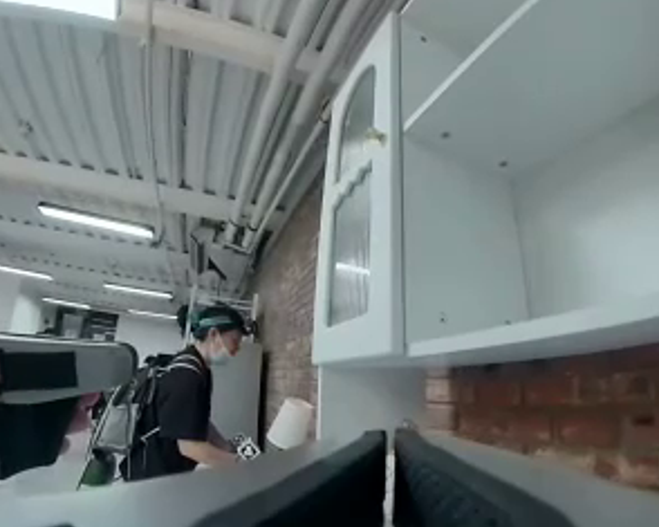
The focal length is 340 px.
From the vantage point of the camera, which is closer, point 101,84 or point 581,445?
point 581,445

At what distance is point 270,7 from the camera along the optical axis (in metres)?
1.559

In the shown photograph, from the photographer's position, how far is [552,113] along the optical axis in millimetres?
386

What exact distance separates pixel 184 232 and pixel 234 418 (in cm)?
236.5

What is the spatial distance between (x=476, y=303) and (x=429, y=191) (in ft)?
0.569

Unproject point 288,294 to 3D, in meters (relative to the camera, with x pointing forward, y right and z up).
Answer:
(2.460, -0.300, -0.225)

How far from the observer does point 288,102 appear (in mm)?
2177

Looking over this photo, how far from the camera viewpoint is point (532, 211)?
1.647 feet

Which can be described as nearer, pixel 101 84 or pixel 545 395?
pixel 545 395

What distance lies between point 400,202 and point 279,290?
242.5cm

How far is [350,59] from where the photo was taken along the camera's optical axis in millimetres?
1432

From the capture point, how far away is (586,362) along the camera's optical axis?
0.421 meters

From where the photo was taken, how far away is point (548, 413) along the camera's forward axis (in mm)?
468

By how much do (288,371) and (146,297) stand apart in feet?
10.223

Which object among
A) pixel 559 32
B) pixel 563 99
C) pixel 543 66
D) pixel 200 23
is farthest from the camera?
pixel 200 23

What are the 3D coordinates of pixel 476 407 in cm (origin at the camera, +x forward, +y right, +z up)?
(62.8, 29.6, -30.1)

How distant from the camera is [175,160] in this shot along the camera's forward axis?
2947 mm

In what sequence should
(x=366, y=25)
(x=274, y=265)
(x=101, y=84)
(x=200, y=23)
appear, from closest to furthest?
(x=366, y=25) < (x=200, y=23) < (x=101, y=84) < (x=274, y=265)

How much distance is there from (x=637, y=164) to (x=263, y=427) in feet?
9.504

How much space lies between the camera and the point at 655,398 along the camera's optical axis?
12.13 inches

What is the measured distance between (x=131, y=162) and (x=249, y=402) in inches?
95.74

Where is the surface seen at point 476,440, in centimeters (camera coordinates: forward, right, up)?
(60.9, 29.1, -37.0)

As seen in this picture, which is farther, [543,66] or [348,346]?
[348,346]
